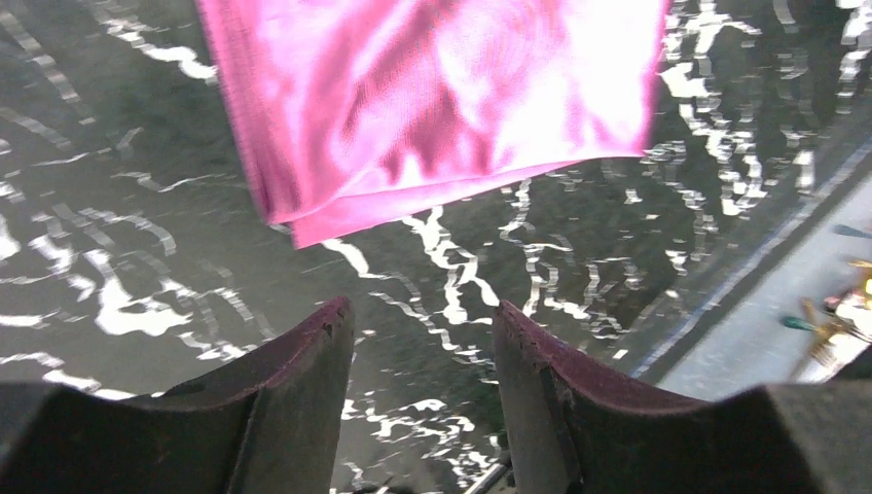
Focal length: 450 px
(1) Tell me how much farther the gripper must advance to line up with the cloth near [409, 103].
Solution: About 12.0 centimetres
